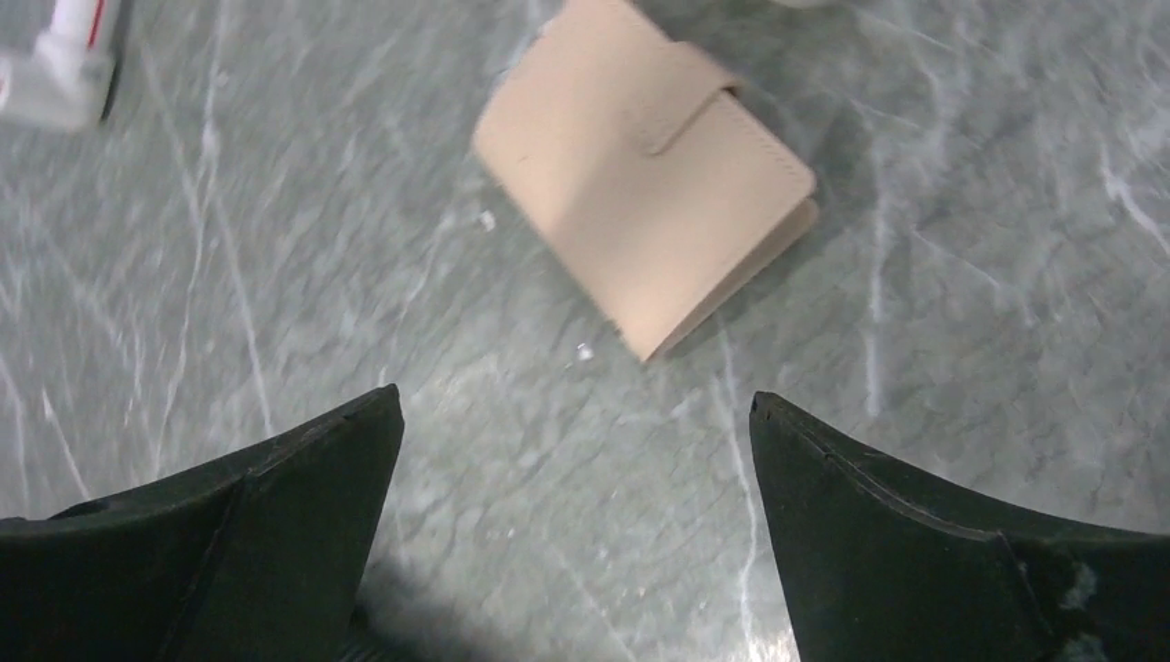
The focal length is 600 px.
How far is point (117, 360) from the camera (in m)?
0.35
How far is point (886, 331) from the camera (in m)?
0.18
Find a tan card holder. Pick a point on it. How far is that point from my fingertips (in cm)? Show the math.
Where the fingertips would meet: pixel (572, 403), depth ~ 14.9 cm
Tan card holder: pixel (656, 185), depth ~ 18.5 cm
Ahead = object depth - fingertip depth = 18.5 - 14.9 = 3.6 cm
Right of the fingertips ~ 2.4 cm
Down from the fingertips ~ -6.3 cm
Straight-line distance = sqrt(ahead**2 + right**2 + down**2) = sqrt(3.6**2 + 2.4**2 + (-6.3)**2) = 7.6 cm
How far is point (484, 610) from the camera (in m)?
0.24
